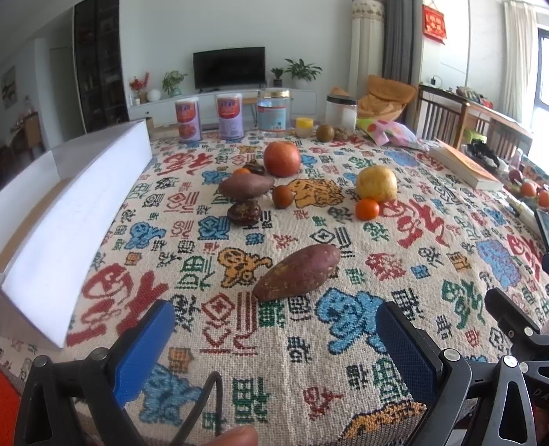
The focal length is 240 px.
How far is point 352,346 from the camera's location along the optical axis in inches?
7.03

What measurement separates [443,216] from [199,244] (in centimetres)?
37.8

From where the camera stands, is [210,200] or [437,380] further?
[210,200]

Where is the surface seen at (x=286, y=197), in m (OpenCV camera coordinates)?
(0.016, -0.034, 0.331)

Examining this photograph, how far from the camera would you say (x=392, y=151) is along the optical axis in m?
0.565

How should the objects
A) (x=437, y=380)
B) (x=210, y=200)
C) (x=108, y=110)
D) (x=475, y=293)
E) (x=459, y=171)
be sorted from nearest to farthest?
(x=437, y=380), (x=475, y=293), (x=210, y=200), (x=459, y=171), (x=108, y=110)

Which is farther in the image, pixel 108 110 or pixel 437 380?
pixel 108 110

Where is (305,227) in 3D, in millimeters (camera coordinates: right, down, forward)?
(39, 6, 310)

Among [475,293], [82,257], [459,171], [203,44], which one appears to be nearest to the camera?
[475,293]

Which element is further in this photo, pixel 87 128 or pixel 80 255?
pixel 87 128

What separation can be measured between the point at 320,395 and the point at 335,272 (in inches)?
5.15

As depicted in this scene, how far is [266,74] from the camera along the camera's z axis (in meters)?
2.566

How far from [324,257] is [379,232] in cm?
12.9

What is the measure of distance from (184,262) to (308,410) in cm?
19.8

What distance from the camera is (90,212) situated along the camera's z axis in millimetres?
259

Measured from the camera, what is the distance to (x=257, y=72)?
2.526 m

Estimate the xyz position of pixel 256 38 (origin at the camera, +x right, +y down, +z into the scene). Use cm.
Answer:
(-20.5, -220.7, 228.4)

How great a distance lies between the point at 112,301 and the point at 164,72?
3.198 meters

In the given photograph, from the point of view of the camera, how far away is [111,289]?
0.222 meters

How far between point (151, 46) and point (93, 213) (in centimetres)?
318.5

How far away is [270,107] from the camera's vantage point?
0.563 metres

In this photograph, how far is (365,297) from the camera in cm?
22.0

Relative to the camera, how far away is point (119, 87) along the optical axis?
2.321 m
